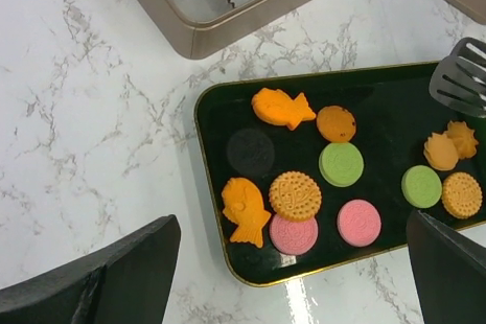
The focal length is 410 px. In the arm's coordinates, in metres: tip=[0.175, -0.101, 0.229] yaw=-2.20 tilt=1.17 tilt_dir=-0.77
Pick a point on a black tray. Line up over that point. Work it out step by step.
Black tray: at (392, 107)
Spot straight below the gripper: (218, 261)
Gap right in the image ≈ 0.178 m
Gap up in the image ≈ 0.164 m
Image right, in the arm's axes = (cos(yaw), sin(yaw)) = (cos(-2.20), sin(-2.20)) = (-0.589, -0.808)
Image up, in the arm's axes = (-sin(yaw), cos(yaw)) = (0.808, -0.589)
Move = gap right × image right + gap up × image up = 0.178 × (-0.589, -0.808) + 0.164 × (0.808, -0.589) = (0.028, -0.240) m
Target = tip + move = (0.175, -0.101) + (0.028, -0.240) = (0.203, -0.341) m
Length of the move = √(0.028² + (-0.240)²) = 0.242 m
Lined up before the move (within 0.02 m)? 0.242 ≥ 0.02, so no
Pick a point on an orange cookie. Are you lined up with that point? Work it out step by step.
Orange cookie: at (337, 125)
Spot straight below the gripper: (218, 261)
Gap right in the image ≈ 0.108 m
Gap up in the image ≈ 0.130 m
Image right, in the arm's axes = (cos(yaw), sin(yaw)) = (cos(-2.20), sin(-2.20)) = (-0.589, -0.808)
Image up, in the arm's axes = (-sin(yaw), cos(yaw)) = (0.808, -0.589)
Move = gap right × image right + gap up × image up = 0.108 × (-0.589, -0.808) + 0.130 × (0.808, -0.589) = (0.041, -0.164) m
Target = tip + move = (0.175, -0.101) + (0.041, -0.164) = (0.216, -0.265) m
Length of the move = √(0.041² + (-0.164)²) = 0.169 m
Lined up (within 0.02 m)? 0.169 ≥ 0.02, so no
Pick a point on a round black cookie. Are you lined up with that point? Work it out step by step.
Round black cookie: at (251, 154)
Spot straight below the gripper: (218, 261)
Gap right in the image ≈ 0.023 m
Gap up in the image ≈ 0.094 m
Image right, in the arm's axes = (cos(yaw), sin(yaw)) = (cos(-2.20), sin(-2.20)) = (-0.589, -0.808)
Image up, in the arm's axes = (-sin(yaw), cos(yaw)) = (0.808, -0.589)
Move = gap right × image right + gap up × image up = 0.023 × (-0.589, -0.808) + 0.094 × (0.808, -0.589) = (0.062, -0.074) m
Target = tip + move = (0.175, -0.101) + (0.062, -0.074) = (0.237, -0.175) m
Length of the move = √(0.062² + (-0.074)²) = 0.097 m
Lined up (within 0.02 m)? 0.097 ≥ 0.02, so no
